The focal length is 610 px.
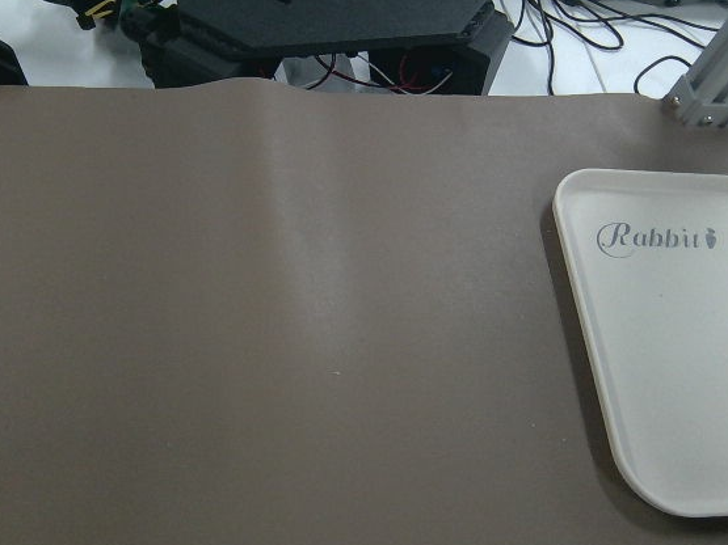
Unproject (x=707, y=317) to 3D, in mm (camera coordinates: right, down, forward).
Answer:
(212, 28, 382)

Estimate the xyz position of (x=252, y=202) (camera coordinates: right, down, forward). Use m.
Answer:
(-0.070, -0.044, 0.380)

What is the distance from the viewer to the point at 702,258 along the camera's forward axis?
403 millimetres

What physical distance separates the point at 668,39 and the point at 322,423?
63.3 cm

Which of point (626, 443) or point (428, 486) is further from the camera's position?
point (626, 443)

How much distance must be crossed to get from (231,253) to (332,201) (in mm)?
74

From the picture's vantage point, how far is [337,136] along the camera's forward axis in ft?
1.362

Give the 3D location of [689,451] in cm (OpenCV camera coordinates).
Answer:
(17.7, 9.8, 33.6)

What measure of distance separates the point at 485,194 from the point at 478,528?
209mm

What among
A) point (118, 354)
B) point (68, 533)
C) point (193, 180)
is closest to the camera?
point (68, 533)

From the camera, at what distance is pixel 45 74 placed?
1.794ft

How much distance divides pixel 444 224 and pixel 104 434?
230 mm

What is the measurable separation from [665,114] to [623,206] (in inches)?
4.13

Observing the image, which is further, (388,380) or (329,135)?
(329,135)

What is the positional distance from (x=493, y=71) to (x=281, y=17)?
0.593 ft

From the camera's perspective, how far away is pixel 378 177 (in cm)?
40.3

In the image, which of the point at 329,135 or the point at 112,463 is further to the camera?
the point at 329,135

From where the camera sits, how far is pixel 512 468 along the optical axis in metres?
0.319

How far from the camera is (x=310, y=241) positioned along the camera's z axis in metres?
0.371

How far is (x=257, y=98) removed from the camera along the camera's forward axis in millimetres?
419

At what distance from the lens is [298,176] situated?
0.394m

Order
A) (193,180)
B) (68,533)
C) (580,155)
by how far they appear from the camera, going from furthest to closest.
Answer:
1. (580,155)
2. (193,180)
3. (68,533)

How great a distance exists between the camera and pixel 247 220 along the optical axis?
37.2 centimetres
